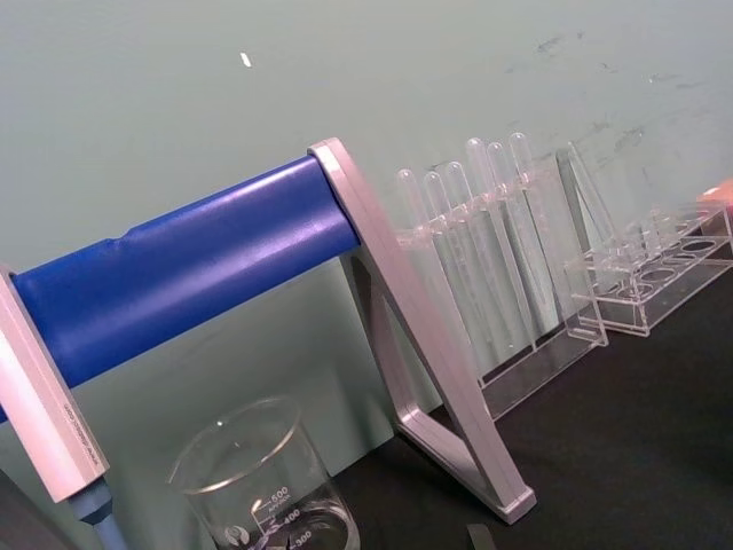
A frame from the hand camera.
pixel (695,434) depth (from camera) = 36.0 cm
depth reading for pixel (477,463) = 34.1 cm
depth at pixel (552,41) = 57.6 cm
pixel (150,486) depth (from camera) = 43.0 cm
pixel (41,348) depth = 22.3 cm
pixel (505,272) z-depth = 54.3 cm
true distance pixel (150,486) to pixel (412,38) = 54.2 cm
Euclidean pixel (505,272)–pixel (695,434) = 24.5 cm
